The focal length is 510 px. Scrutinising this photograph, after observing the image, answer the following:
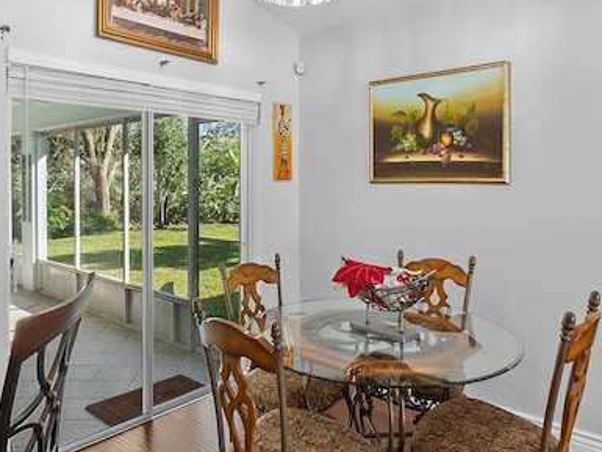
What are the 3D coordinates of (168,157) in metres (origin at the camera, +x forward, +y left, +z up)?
(3.18, 0.86, 0.45)

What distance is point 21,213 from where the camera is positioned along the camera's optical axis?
8.33 ft

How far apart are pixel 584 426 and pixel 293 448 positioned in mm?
1856

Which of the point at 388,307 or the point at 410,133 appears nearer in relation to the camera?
the point at 388,307

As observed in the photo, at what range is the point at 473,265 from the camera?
9.60 feet

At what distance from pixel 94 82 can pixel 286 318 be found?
64.6 inches

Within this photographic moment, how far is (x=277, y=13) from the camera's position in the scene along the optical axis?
3629 mm

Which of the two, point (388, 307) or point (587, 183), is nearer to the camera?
point (388, 307)

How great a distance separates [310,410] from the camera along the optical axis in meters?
2.41

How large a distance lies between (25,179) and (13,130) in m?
0.26

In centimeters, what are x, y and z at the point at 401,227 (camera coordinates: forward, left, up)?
(349, -66, 0)

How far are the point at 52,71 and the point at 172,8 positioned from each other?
0.88 m

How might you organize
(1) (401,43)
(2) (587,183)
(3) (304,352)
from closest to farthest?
1. (3) (304,352)
2. (2) (587,183)
3. (1) (401,43)

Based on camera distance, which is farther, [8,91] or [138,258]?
[138,258]

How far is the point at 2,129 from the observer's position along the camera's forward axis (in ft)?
7.62

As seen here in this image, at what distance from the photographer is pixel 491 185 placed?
3091 millimetres

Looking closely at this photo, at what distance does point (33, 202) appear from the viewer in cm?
260

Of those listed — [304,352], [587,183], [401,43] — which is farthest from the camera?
[401,43]

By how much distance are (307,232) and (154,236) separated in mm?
1306

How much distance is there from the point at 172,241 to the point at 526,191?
2149 mm

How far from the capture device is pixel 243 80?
138 inches

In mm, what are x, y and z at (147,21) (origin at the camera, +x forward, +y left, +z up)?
(2842, 914, 1219)

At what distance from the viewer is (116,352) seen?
120 inches
